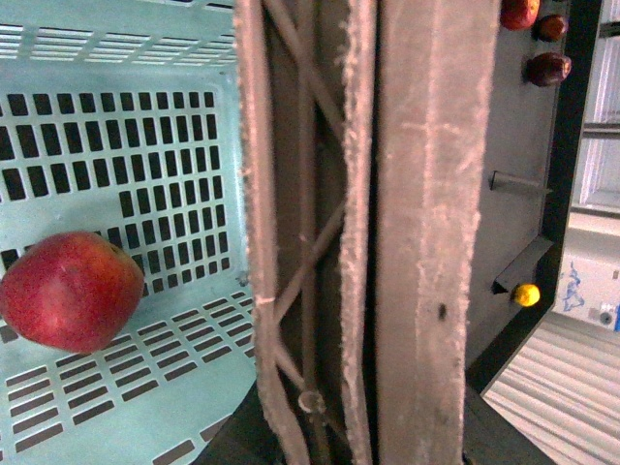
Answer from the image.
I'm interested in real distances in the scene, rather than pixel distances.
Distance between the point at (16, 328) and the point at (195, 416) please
12.6 centimetres.
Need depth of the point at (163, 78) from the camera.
29.1 centimetres.
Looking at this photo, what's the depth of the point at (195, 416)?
23.9 centimetres.
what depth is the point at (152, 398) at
25.0 centimetres.
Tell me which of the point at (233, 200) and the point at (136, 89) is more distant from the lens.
The point at (233, 200).
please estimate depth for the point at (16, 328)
24.3 centimetres.
